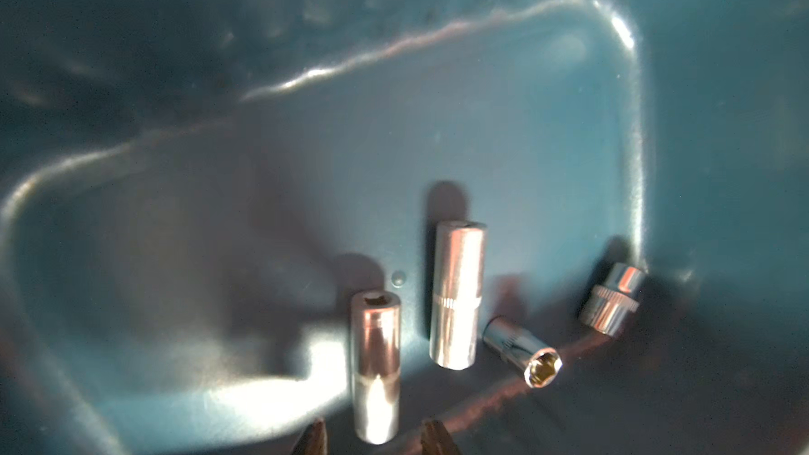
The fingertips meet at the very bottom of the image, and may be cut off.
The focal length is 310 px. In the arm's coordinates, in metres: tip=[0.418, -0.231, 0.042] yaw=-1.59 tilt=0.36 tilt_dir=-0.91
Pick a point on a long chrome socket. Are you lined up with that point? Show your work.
Long chrome socket: at (375, 370)
Spot straight below the gripper: (364, 412)
Gap right in the image: about 0.004 m
Gap up in the image: about 0.016 m
Image right, in the arm's axes = (cos(yaw), sin(yaw)) = (cos(-1.59), sin(-1.59)) = (-0.019, -1.000)
Image up, in the arm's axes = (-sin(yaw), cos(yaw)) = (1.000, -0.019)
Move = gap right * image right + gap up * image up = 0.004 * (-0.019, -1.000) + 0.016 * (1.000, -0.019) = (0.016, -0.004) m
New position = tip + move = (0.418, -0.231) + (0.016, -0.004) = (0.434, -0.235) m
Distance to move = sqrt(0.016^2 + (-0.004)^2) = 0.016 m
Lined up (within 0.02 m)? 0.016 < 0.02, so yes
